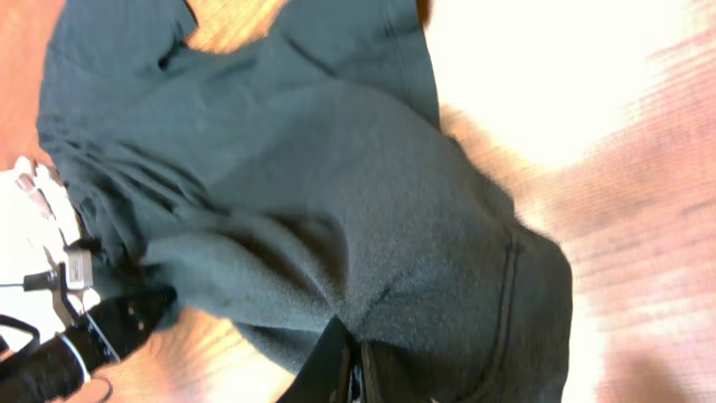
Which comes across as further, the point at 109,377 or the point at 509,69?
the point at 109,377

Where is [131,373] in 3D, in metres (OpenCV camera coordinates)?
(-0.361, 0.280, 0.580)

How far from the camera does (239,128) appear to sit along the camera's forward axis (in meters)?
0.366

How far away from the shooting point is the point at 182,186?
1.362 feet

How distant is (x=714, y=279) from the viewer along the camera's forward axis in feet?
0.727

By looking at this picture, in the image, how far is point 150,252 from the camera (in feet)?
1.399

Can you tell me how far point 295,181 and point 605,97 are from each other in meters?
0.247

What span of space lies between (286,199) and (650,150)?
280mm

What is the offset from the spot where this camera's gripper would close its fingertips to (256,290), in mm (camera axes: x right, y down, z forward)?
(-89, 48, 236)

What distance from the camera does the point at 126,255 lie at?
0.450 m

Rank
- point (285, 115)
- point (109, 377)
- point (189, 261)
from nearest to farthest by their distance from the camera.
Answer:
point (285, 115) → point (189, 261) → point (109, 377)

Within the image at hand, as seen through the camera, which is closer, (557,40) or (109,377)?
(557,40)

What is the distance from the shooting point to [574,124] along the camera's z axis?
239 millimetres

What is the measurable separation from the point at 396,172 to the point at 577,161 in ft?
0.401

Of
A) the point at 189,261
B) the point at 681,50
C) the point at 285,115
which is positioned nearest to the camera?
the point at 681,50

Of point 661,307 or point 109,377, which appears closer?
point 661,307

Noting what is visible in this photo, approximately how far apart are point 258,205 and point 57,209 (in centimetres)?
38.8

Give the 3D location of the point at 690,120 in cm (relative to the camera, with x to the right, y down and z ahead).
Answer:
(19.8, -4.7, 21.2)

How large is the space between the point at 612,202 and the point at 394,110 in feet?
0.526

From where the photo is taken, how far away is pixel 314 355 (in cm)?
6.9

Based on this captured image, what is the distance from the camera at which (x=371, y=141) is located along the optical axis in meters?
0.274

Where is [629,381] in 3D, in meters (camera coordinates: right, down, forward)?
(0.194, 0.128, 0.254)

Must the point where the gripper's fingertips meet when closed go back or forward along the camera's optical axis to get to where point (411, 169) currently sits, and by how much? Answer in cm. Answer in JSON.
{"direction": "forward", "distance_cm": 14.6}

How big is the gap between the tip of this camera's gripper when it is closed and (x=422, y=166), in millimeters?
160

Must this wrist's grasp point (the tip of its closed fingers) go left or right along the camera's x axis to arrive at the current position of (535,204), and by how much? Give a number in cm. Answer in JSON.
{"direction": "right", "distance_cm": 13.0}

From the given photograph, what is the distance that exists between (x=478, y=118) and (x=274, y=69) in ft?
0.590

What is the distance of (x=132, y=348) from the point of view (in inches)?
15.27
